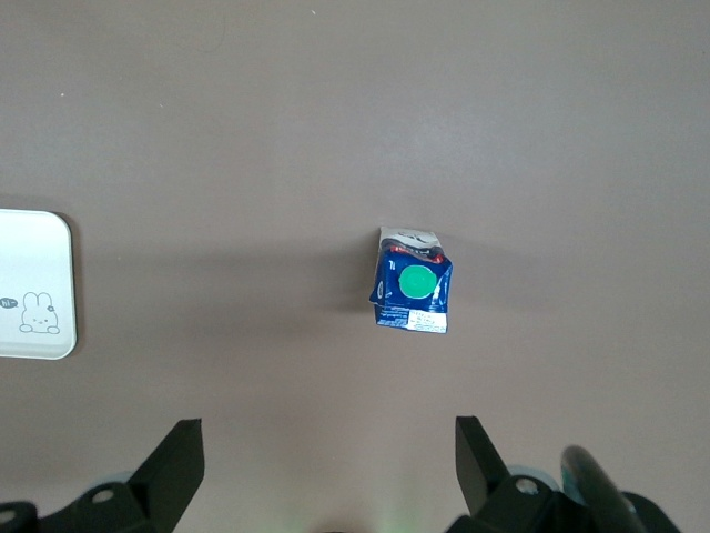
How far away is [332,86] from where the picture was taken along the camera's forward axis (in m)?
0.573

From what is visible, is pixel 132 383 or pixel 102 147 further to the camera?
pixel 132 383

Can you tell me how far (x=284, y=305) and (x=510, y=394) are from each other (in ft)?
1.195

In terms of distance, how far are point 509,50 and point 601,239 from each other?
287 mm

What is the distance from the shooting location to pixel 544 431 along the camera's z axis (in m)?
0.654

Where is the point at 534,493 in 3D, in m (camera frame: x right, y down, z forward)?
(0.042, 0.054, 0.102)

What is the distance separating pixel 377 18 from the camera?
556mm

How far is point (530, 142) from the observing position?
580mm

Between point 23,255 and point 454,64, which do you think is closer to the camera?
point 454,64

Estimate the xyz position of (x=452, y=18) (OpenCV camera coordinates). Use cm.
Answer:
(12.3, -32.5, 55.4)

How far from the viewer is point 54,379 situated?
0.657 meters

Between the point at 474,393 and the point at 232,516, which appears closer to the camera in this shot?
the point at 474,393

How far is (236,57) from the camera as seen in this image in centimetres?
56.9

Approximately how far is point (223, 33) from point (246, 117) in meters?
0.110

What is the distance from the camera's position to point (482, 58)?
0.562 m

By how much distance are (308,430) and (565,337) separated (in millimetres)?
410

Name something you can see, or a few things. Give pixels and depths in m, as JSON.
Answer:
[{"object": "milk", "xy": [413, 294], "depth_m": 0.412}]

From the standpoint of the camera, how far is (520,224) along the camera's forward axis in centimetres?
60.0
